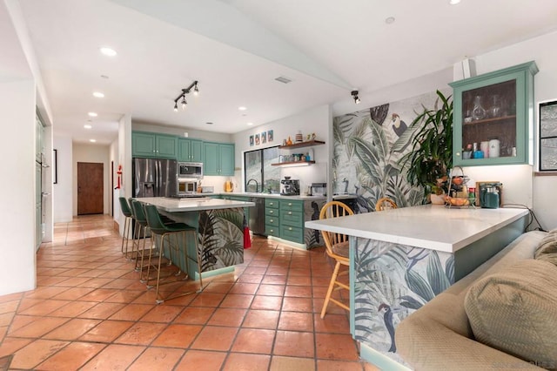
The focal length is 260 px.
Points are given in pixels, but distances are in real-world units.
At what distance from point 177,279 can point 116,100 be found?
323cm

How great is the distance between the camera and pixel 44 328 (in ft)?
6.84

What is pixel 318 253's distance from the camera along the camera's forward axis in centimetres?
421

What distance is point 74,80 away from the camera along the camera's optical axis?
356 centimetres

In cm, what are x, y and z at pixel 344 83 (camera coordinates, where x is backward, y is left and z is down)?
(-385, -96, -150)

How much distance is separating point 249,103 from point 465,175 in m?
3.39

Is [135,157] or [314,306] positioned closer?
[314,306]

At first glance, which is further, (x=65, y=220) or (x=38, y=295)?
(x=65, y=220)

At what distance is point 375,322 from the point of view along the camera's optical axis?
153cm

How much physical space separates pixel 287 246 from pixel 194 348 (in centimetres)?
295

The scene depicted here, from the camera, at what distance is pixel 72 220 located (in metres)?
7.89

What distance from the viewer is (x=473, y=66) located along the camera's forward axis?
2838 millimetres

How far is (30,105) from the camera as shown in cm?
286

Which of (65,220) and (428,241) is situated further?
(65,220)

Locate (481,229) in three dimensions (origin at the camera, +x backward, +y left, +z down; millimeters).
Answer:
(-1395, -1080, 234)

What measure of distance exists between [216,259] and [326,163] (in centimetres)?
264

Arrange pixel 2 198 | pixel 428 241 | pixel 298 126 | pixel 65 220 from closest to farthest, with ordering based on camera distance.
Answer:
pixel 428 241 → pixel 2 198 → pixel 298 126 → pixel 65 220

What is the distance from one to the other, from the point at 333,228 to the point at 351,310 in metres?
0.58

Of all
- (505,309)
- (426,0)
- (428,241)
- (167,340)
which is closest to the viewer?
(505,309)

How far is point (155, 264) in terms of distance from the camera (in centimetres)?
372

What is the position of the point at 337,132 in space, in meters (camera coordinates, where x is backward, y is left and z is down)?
(-5.19, -1.16, -1.04)

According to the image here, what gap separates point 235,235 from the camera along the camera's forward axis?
3285 millimetres

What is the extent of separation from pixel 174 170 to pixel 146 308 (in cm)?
398
